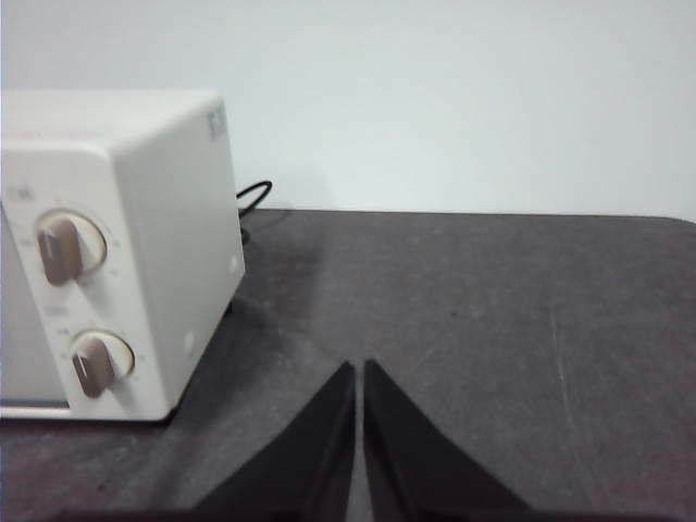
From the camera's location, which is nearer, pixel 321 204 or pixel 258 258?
pixel 258 258

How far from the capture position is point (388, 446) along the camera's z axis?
0.272 feet

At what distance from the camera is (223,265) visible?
1.399 ft

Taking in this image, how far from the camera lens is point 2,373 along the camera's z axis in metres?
0.312

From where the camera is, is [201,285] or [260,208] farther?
[260,208]

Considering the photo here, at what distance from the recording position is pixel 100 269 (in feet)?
0.881

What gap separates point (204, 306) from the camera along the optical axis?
379 mm

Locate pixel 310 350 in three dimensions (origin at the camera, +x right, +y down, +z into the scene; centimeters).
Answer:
(-4.1, 8.1, 43.3)

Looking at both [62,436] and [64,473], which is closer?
[64,473]

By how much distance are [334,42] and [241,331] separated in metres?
0.403

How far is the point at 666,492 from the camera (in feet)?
0.996

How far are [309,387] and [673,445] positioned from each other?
0.262 metres

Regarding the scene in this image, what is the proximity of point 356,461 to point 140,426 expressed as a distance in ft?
0.513

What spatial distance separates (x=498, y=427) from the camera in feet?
1.154

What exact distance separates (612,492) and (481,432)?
0.086m

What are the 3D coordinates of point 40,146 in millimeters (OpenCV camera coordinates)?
(-152, -55, 237)

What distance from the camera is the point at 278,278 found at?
55.5 centimetres
